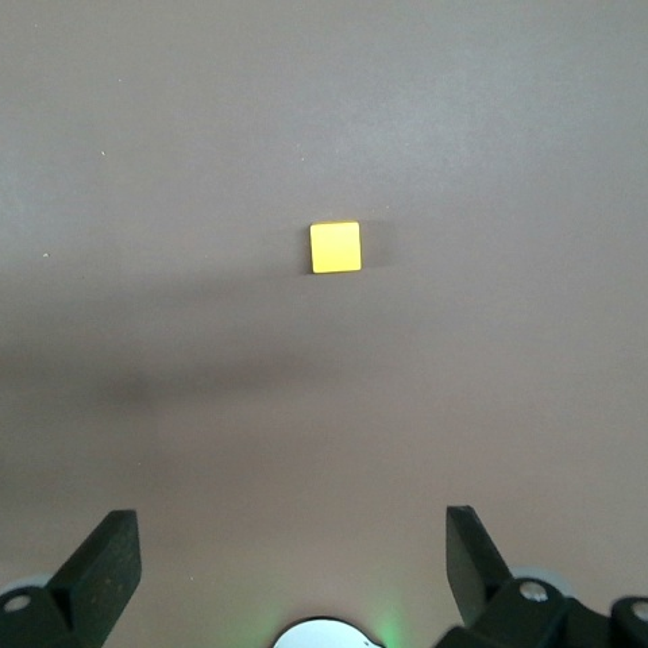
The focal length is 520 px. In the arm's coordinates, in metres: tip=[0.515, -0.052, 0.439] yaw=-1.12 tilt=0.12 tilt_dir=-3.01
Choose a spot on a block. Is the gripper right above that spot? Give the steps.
Block: pixel (336, 249)
Spot straight below the gripper: (328, 288)
Error right in the image ≈ 0.009 m
Error up in the image ≈ 0.047 m
Image right, in the arm's axes = (cos(yaw), sin(yaw)) = (cos(-1.12), sin(-1.12)) = (0.436, -0.900)
Image up, in the arm's axes = (-sin(yaw), cos(yaw)) = (0.900, 0.436)
Move = error right × image right + error up × image up = 0.009 × (0.436, -0.900) + 0.047 × (0.900, 0.436) = (0.046, 0.012) m
Target = tip + move = (0.515, -0.052) + (0.046, 0.012) = (0.561, -0.040) m
Distance to move = √(0.046² + 0.012²) = 0.048 m
Lined up (within 0.02 m)? 0.048 ≥ 0.02, so no
